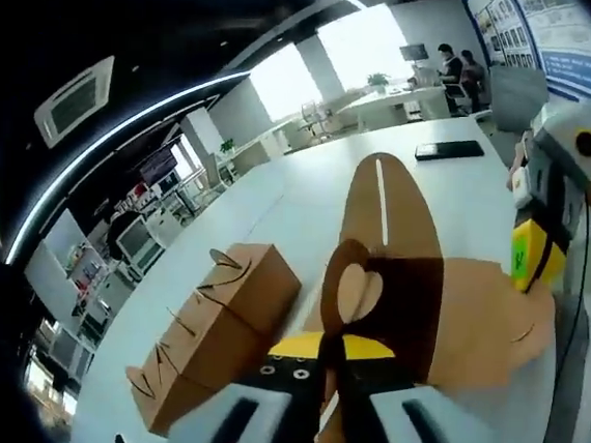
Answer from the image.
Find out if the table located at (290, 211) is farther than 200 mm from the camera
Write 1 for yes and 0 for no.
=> 1
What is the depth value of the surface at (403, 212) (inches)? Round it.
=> 6 in
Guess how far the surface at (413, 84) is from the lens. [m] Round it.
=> 1.63 m
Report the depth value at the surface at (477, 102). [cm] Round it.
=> 196 cm
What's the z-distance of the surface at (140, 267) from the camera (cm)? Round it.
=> 195 cm
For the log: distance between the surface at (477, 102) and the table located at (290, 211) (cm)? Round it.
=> 339 cm
